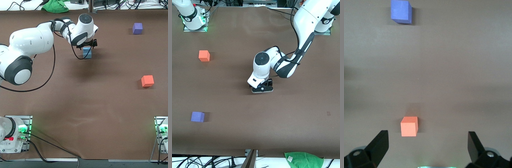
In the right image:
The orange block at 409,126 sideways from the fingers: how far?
10.2 centimetres to the left
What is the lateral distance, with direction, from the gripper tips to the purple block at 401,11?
11.1 centimetres to the left
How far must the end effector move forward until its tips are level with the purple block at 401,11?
32.9 centimetres
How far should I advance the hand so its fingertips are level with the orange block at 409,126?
37.6 centimetres
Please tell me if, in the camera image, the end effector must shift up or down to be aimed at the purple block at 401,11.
Up
